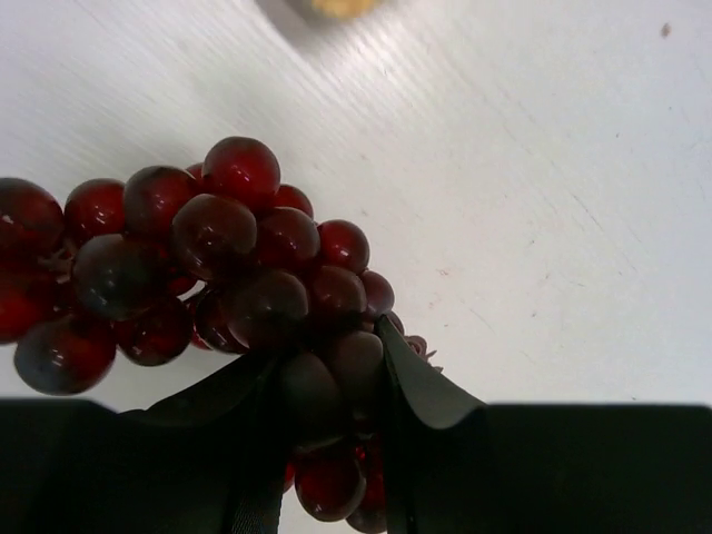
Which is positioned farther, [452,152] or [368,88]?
[452,152]

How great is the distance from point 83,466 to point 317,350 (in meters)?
0.077

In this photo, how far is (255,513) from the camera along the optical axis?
7.8 centimetres

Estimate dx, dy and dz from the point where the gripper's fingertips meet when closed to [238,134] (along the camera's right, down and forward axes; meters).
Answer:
(-0.051, -0.085, 0.062)

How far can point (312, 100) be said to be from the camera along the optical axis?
0.213 m

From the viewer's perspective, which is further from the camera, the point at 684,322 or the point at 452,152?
the point at 684,322

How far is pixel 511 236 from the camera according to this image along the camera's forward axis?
0.878ft

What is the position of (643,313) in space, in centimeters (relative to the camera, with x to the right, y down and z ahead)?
(21.1, 2.9, 31.7)

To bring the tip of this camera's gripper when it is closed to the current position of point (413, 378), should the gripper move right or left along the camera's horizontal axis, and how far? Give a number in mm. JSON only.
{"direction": "right", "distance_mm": 18}

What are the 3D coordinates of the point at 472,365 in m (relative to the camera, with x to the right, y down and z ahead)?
(0.080, 0.063, 0.301)

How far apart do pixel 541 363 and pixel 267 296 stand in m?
0.268

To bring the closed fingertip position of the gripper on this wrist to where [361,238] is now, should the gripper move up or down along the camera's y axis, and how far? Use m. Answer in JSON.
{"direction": "up", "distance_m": 0.028}

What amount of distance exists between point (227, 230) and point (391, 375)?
0.051m

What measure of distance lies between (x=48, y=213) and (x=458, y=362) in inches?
9.88

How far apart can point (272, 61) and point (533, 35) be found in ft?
0.444

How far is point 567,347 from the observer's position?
1.032ft

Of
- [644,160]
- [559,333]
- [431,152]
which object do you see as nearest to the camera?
[431,152]

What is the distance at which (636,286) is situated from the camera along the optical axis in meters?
0.306

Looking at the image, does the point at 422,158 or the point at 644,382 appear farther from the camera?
the point at 644,382

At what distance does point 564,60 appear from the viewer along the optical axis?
0.762ft

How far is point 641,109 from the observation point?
0.253 meters

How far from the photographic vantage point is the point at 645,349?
0.333 metres

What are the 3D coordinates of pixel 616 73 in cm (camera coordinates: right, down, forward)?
(14.6, -11.2, 24.1)

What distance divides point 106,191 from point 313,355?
0.231ft

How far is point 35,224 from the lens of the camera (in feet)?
0.343

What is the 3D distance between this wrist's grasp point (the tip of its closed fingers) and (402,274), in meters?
0.118

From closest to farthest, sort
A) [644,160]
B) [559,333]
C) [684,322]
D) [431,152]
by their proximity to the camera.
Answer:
[431,152], [644,160], [559,333], [684,322]
